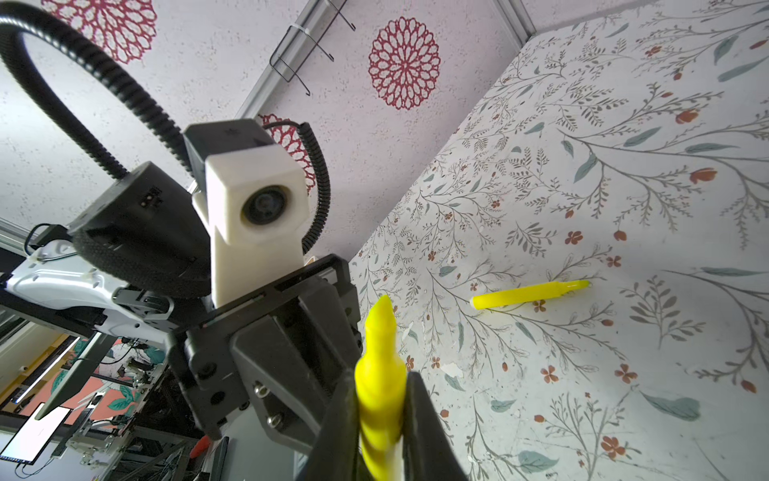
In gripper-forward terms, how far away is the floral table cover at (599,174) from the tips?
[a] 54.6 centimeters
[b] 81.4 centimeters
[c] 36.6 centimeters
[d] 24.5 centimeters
d

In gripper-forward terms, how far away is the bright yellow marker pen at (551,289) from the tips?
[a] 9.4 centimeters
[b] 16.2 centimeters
b

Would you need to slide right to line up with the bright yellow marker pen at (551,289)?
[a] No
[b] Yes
b

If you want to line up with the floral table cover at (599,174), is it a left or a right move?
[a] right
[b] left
a

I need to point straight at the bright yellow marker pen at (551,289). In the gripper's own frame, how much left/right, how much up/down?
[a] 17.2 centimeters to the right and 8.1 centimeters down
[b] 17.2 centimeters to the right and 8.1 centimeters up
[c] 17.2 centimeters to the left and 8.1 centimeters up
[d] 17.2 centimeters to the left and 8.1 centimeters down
a

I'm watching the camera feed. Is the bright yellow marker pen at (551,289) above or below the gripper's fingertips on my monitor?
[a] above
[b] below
a

